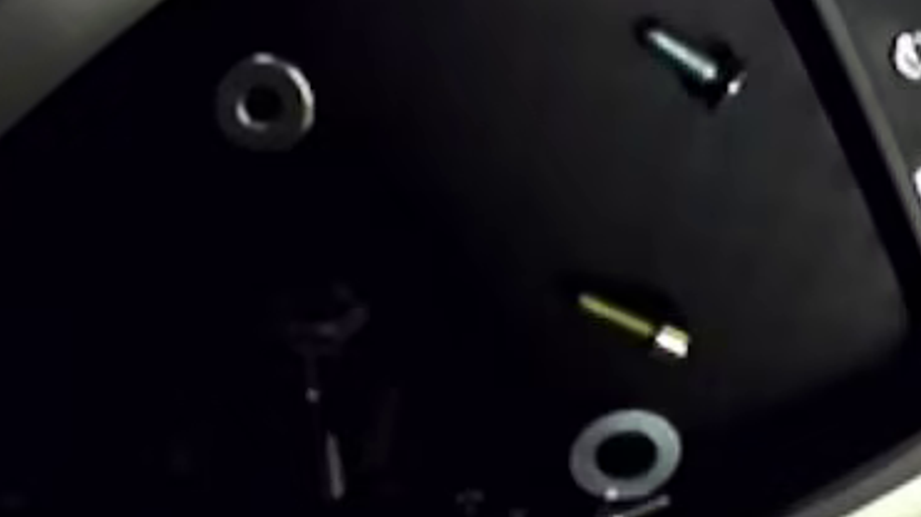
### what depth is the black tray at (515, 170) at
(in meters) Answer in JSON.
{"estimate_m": 0.167}

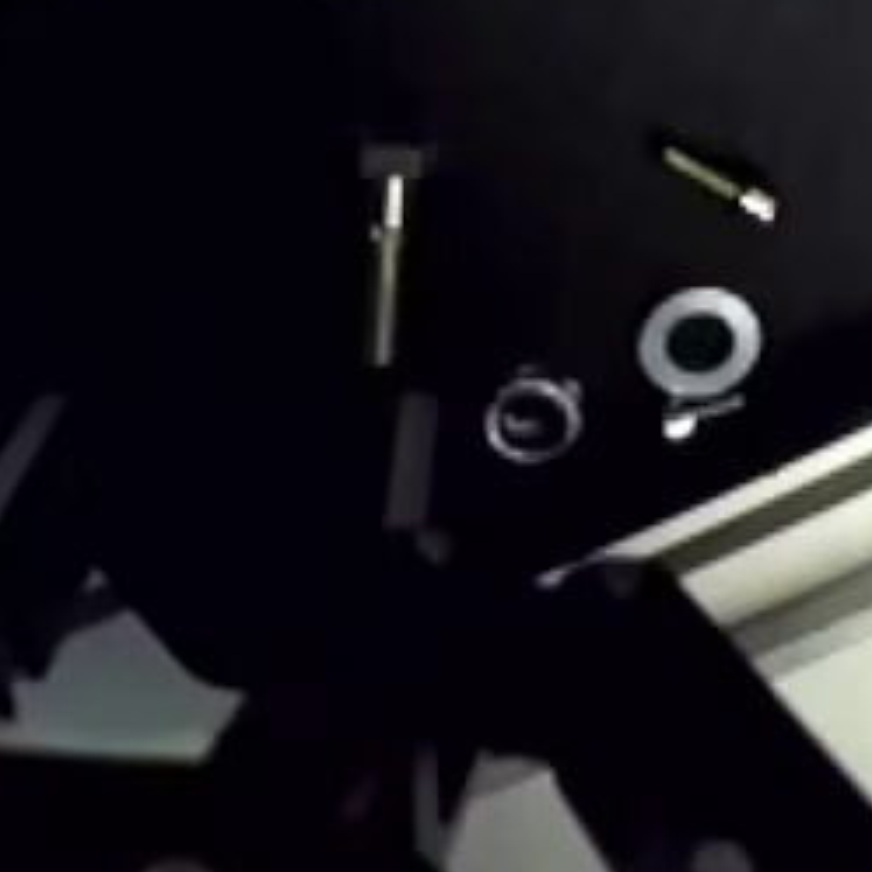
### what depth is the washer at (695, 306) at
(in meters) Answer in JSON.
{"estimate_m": 0.249}

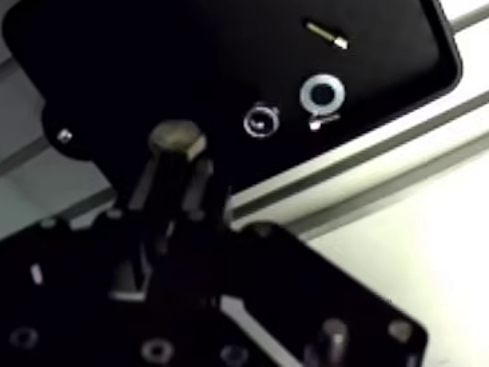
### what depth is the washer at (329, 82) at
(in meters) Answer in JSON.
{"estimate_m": 0.264}

